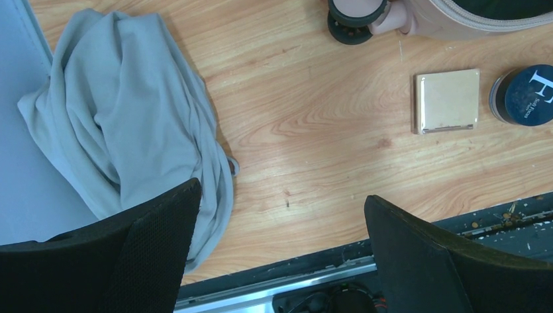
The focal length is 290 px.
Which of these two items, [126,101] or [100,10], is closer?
[126,101]

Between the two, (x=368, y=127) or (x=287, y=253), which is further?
(x=287, y=253)

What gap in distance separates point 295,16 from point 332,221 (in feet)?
0.811

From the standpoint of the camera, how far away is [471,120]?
31.4 centimetres

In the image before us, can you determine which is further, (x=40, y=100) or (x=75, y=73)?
(x=40, y=100)

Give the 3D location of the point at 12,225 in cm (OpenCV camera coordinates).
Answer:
(-27.6, 7.3, 30.1)

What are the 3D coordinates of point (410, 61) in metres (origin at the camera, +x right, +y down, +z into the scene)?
(0.151, -0.106, 0.317)

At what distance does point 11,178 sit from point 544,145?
23.70 inches

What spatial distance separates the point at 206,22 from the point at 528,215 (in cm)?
46.8

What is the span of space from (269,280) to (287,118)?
229mm

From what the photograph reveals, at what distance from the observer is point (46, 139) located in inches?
12.63

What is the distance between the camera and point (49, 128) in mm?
310

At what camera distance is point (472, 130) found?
32.7 centimetres

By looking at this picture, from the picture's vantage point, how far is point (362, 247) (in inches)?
15.14

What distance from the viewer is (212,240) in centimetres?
34.3

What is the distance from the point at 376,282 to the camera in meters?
0.366

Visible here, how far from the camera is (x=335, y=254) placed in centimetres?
38.9
